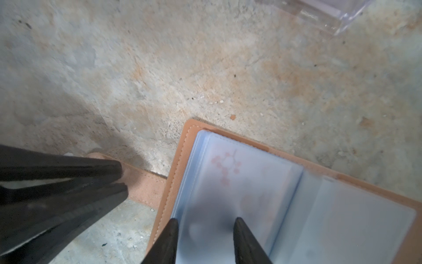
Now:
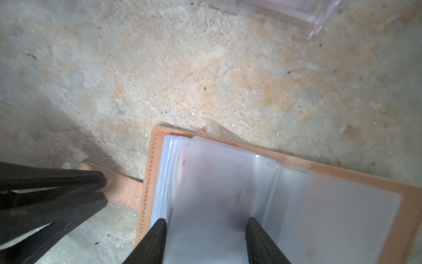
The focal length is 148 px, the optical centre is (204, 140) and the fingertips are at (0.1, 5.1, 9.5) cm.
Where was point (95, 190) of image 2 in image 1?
[112, 182]
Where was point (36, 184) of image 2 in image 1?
[47, 173]
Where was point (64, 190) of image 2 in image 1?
[74, 183]
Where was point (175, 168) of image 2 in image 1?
[204, 164]
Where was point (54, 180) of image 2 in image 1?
[68, 170]
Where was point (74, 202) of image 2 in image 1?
[99, 194]
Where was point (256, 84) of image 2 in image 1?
[285, 75]
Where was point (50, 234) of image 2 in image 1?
[64, 233]
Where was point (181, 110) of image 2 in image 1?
[209, 97]
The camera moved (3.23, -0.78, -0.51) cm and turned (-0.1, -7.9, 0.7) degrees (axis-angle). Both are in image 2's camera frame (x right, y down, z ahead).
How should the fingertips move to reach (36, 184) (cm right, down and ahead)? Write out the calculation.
In image 1: (47, 173)
Lens distortion: small
Corrected for the turn = (47, 173) rotated by (0.1, 7.9, -0.7) degrees = (85, 170)
Disparity in x = 85 - 36 = 49 px
Pixels from centre = 85 - 204 = -119 px
Depth = (focal length * move right - pixels from centre * move ahead) / disparity = (148 * 3.23 - (-119) * (-0.51)) / 49 = (478.04 - 60.69) / 49 = 417.35 / 49 = 8.5 cm
Right of the camera ≈ -9.7 cm
Down from the camera ≈ 2.3 cm
Offset = (right, down, depth) - fingertips = (-9.7, 2.3, 8.5) - (0.1, 5.1, 9.5) = (-9.8, -2.8, -1.0) cm
Would closing now pinch that exact spot? no
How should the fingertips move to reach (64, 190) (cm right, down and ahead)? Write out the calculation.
In image 1: (74, 183)
Lens distortion: small
Corrected for the turn = (74, 183) rotated by (0.1, 7.9, -0.7) degrees = (107, 180)
Disparity in x = 107 - 64 = 43 px
Pixels from centre = 107 - 204 = -97 px
Depth = (focal length * move right - pixels from centre * move ahead) / disparity = (148 * 3.23 - (-97) * (-0.51)) / 43 = (478.04 - 49.47) / 43 = 428.57 / 43 = 10.0 cm
Right of the camera ≈ -9.4 cm
Down from the camera ≈ 3.2 cm
Offset = (right, down, depth) - fingertips = (-9.4, 3.2, 10.0) - (0.1, 5.1, 9.5) = (-9.5, -1.9, 0.5) cm
Would closing now pinch that exact spot? no
